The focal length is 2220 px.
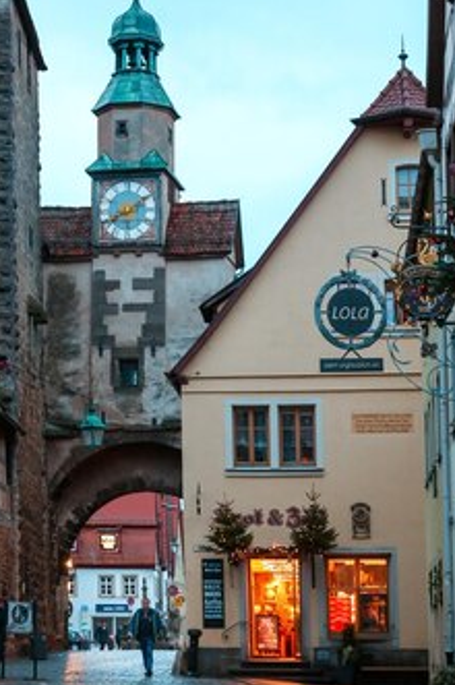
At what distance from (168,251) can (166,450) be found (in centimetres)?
563

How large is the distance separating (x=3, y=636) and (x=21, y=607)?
16.2 feet

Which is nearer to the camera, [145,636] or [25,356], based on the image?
[145,636]

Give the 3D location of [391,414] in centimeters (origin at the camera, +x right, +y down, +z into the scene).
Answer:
(327, 144, 4426)

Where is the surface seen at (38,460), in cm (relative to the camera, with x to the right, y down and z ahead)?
(-494, 308, 5772)

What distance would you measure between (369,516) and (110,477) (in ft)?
60.7

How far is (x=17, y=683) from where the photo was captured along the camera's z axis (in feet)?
123

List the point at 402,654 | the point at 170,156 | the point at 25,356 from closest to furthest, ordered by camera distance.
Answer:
the point at 402,654 → the point at 25,356 → the point at 170,156

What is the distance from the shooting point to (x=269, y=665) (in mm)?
43058

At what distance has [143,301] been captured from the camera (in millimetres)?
61768

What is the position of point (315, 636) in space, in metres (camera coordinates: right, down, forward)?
(1.70, 5.70, 43.12)

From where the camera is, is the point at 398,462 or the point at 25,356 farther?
the point at 25,356

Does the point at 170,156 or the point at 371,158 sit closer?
the point at 371,158

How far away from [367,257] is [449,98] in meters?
14.4

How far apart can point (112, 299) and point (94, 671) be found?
750 inches

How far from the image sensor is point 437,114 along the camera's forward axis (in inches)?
1234

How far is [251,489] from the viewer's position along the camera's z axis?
145 ft

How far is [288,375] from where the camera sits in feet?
146

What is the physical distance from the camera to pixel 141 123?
223 feet

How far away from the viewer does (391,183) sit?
1726 inches

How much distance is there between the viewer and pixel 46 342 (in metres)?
61.2

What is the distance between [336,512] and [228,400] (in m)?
3.08

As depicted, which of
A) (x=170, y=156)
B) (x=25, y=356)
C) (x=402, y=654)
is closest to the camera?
(x=402, y=654)
